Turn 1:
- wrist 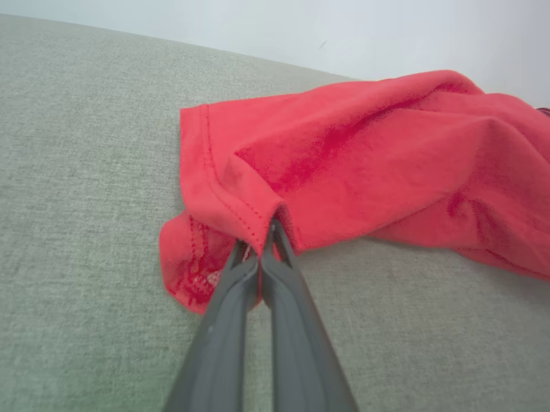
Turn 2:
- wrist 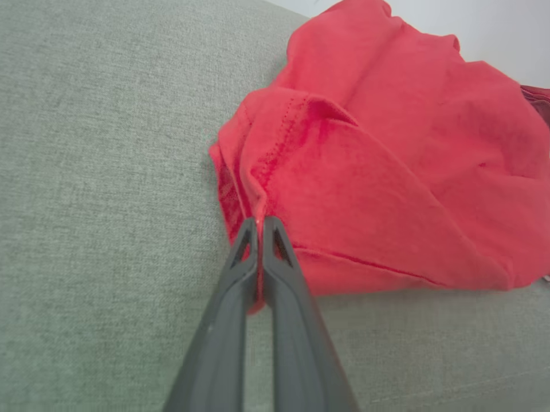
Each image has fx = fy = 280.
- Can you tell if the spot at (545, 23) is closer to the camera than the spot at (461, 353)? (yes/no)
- No
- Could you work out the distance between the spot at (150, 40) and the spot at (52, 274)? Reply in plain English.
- Somewhere around 16.3 centimeters.
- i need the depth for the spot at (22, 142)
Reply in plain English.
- Close to 11.3 centimeters.
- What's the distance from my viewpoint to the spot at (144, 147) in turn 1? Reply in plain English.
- Looks like 16.4 centimeters.
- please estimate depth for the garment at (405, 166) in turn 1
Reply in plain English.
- The camera is 15.8 centimeters from the garment at (405, 166) in turn 1.
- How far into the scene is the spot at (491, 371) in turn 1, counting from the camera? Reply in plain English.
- The spot at (491, 371) in turn 1 sits about 13.9 centimeters away.
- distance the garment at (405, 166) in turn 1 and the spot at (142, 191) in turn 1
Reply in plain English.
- Straight line: 14.5 centimeters.
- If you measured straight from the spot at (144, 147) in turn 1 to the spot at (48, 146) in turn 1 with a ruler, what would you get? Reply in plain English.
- ~5.1 centimeters
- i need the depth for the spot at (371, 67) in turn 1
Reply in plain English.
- Around 57.6 centimeters.
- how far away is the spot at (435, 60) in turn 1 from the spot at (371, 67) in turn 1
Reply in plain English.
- Roughly 13.7 centimeters in a straight line.
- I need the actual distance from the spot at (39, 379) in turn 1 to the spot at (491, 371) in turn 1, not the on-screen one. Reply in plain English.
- It's about 20.3 centimeters.
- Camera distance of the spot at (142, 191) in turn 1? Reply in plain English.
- Looks like 14.3 centimeters.
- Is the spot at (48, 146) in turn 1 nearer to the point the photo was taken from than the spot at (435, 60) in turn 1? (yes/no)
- Yes
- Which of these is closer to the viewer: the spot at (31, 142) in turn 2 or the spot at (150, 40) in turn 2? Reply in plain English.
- It's the spot at (31, 142) in turn 2.
